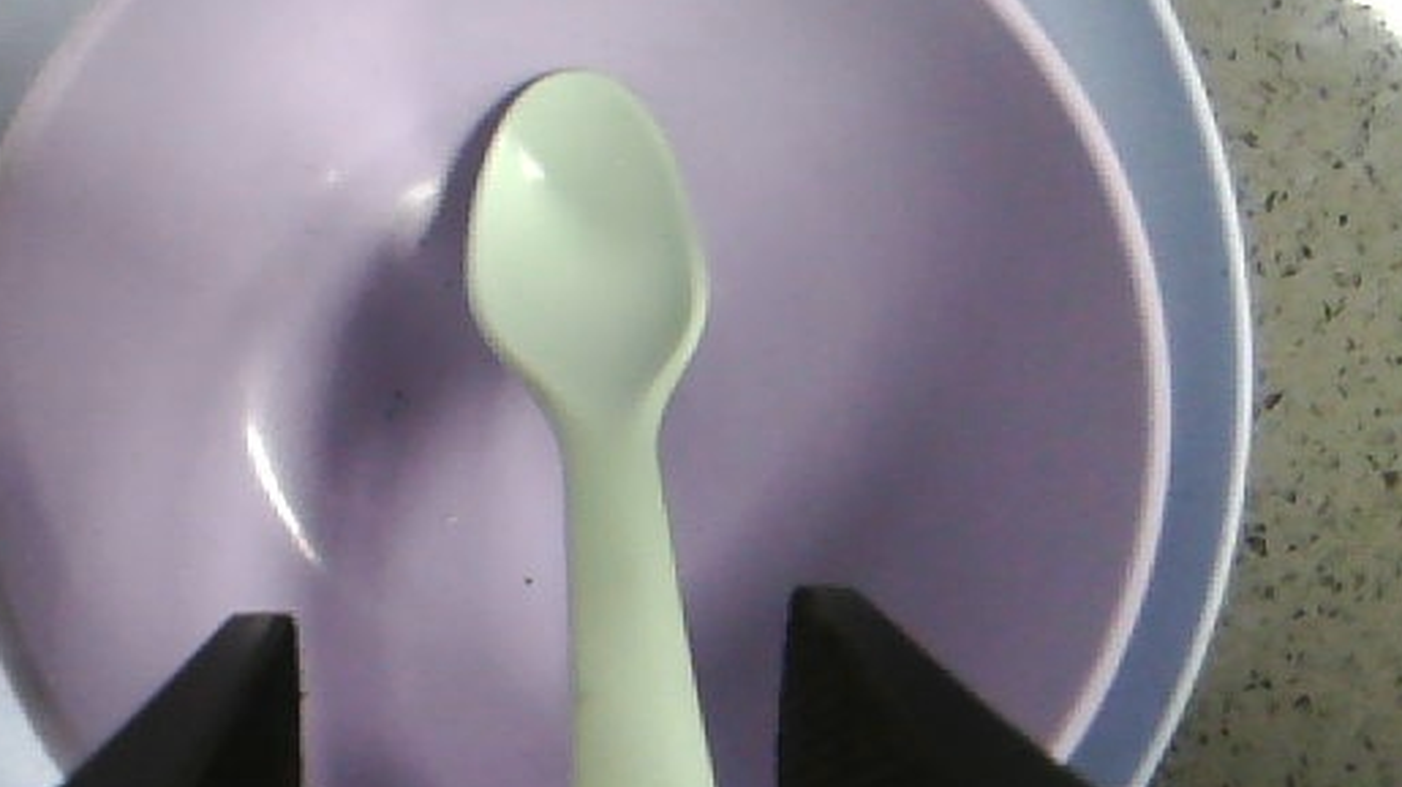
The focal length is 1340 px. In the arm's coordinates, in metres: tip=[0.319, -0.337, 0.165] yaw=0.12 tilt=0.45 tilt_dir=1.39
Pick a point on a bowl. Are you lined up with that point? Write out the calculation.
Bowl: pixel (230, 401)
Going straight down, the gripper lands at: (456, 588)
Gap right in the image ≈ -0.031 m
Gap up in the image ≈ 0.026 m
Image right, in the arm's axes = (cos(yaw), sin(yaw)) = (cos(0.12), sin(0.12)) = (0.993, 0.120)
Image up, in the arm's axes = (-sin(yaw), cos(yaw)) = (-0.120, 0.993)
Move = gap right * image right + gap up * image up = -0.031 * (0.993, 0.120) + 0.026 * (-0.120, 0.993) = (-0.034, 0.022) m
Target = tip + move = (0.319, -0.337) + (-0.034, 0.022) = (0.285, -0.315) m
Distance to move = sqrt((-0.034)^2 + 0.022^2) = 0.040 m
Lined up (within 0.02 m)? 0.040 >= 0.02, so no
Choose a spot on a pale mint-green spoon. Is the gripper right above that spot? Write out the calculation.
Pale mint-green spoon: pixel (586, 265)
Going straight down, the gripper lands at: (456, 588)
Gap right in the image ≈ 0.017 m
Gap up in the image ≈ 0.045 m
Image right, in the arm's axes = (cos(yaw), sin(yaw)) = (cos(0.12), sin(0.12)) = (0.993, 0.120)
Image up, in the arm's axes = (-sin(yaw), cos(yaw)) = (-0.120, 0.993)
Move = gap right * image right + gap up * image up = 0.017 * (0.993, 0.120) + 0.045 * (-0.120, 0.993) = (0.011, 0.047) m
Target = tip + move = (0.319, -0.337) + (0.011, 0.047) = (0.330, -0.290) m
Distance to move = sqrt(0.011^2 + 0.047^2) = 0.048 m
Lined up (within 0.02 m)? 0.048 >= 0.02, so no
